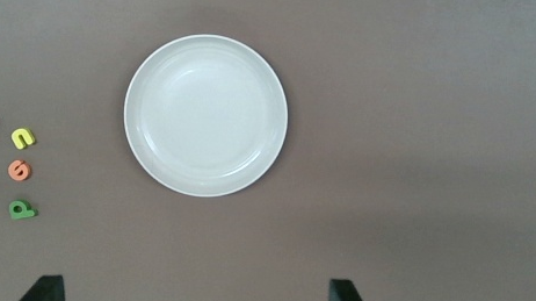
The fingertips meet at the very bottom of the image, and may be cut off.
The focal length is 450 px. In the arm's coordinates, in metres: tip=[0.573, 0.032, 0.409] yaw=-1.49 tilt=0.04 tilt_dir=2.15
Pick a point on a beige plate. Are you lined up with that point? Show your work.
Beige plate: pixel (207, 115)
Where the gripper would land: (228, 129)
Offset right in the image ≈ -0.027 m
Offset up in the image ≈ 0.018 m
Image right, in the arm's axes = (cos(yaw), sin(yaw)) = (cos(-1.49), sin(-1.49)) = (0.081, -0.997)
Image up, in the arm's axes = (-sin(yaw), cos(yaw)) = (0.997, 0.081)
Move = offset right × image right + offset up × image up = -0.027 × (0.081, -0.997) + 0.018 × (0.997, 0.081) = (0.016, 0.028) m
Goal = tip + move = (0.573, 0.032) + (0.016, 0.028) = (0.589, 0.060) m
Length of the move = √(0.016² + 0.028²) = 0.032 m
Lined up (within 0.02 m)? 0.032 ≥ 0.02, so no
